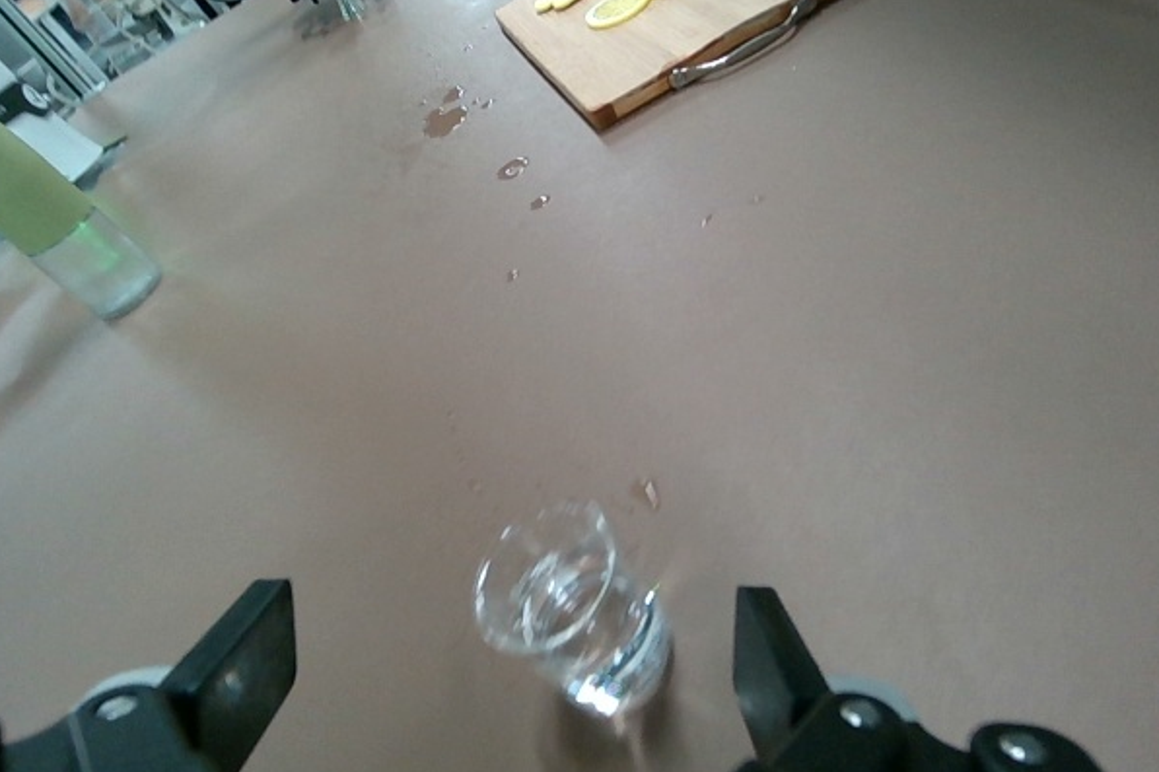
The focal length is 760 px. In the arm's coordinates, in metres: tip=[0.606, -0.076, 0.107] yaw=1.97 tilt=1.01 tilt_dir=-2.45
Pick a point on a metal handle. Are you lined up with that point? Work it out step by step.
Metal handle: at (685, 74)
Where the gripper would land if lowered straight down: (686, 756)
Error right in the image ≈ 0.060 m
Error up in the image ≈ 0.425 m
Image right, in the arm's axes = (cos(yaw), sin(yaw)) = (cos(1.97), sin(1.97)) = (-0.389, 0.921)
Image up, in the arm's axes = (-sin(yaw), cos(yaw)) = (-0.921, -0.389)
Move = error right × image right + error up × image up = 0.060 × (-0.389, 0.921) + 0.425 × (-0.921, -0.389) = (-0.415, -0.110) m
Goal = tip + move = (0.606, -0.076) + (-0.415, -0.110) = (0.191, -0.186) m
Distance to move = √((-0.415)² + (-0.110)²) = 0.429 m
Lined up (within 0.02 m)? 0.429 ≥ 0.02, so no
